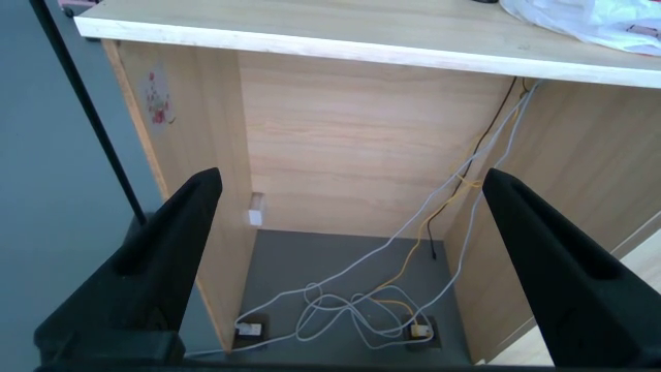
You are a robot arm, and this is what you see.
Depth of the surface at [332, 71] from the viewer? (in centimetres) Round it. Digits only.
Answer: 86
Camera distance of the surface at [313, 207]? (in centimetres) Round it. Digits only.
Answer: 122
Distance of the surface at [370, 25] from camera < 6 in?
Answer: nope
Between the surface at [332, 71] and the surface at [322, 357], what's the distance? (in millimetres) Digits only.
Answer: 822
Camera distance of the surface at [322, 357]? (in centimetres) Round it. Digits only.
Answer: 105
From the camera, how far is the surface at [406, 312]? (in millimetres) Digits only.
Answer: 1148
